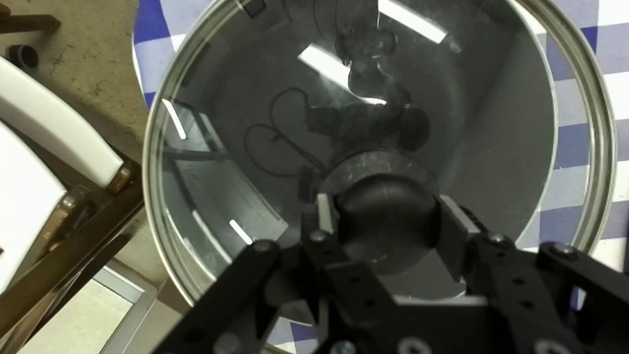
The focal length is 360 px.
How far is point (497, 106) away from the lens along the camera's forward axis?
19.0cm

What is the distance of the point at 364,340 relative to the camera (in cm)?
7.9

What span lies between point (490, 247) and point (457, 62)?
10.4cm

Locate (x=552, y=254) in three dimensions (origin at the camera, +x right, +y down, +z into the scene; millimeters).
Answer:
(76, 25, 116)

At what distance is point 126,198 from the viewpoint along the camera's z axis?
63.9 cm

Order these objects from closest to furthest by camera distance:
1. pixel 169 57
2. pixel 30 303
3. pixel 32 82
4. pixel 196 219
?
pixel 196 219, pixel 169 57, pixel 30 303, pixel 32 82

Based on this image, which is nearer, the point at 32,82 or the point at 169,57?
the point at 169,57

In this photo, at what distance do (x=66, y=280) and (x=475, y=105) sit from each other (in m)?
0.610

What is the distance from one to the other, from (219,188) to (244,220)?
0.024 meters

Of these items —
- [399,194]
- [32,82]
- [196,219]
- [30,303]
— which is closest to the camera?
[399,194]

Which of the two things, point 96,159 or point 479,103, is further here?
point 96,159

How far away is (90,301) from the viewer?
126.4cm

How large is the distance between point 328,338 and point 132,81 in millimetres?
1086

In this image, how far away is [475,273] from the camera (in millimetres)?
121

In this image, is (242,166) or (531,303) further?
(242,166)

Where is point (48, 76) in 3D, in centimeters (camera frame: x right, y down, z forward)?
(-73.9, -28.1, 100.1)

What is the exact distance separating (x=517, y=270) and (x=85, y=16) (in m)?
1.164

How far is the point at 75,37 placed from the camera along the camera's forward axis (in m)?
0.966

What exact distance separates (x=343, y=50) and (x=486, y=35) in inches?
2.82

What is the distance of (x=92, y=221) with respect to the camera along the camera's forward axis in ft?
1.884

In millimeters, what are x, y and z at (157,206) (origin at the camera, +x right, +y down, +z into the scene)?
(-91, 17, 210)

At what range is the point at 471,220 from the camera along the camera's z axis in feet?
0.466

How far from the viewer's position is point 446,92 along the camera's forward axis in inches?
7.37
